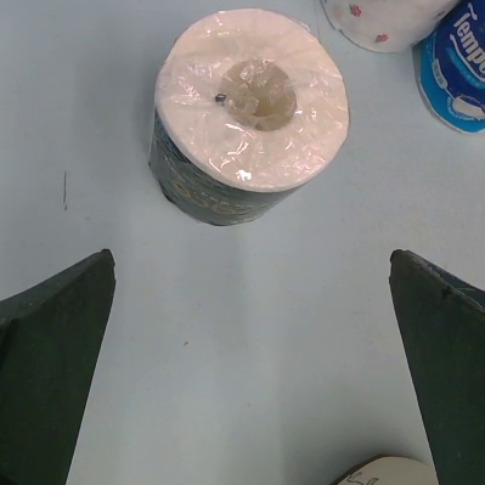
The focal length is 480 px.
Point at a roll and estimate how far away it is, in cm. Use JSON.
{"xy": [253, 107], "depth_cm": 23.7}
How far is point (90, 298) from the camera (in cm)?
12.8
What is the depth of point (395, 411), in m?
0.324
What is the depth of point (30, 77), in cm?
31.0
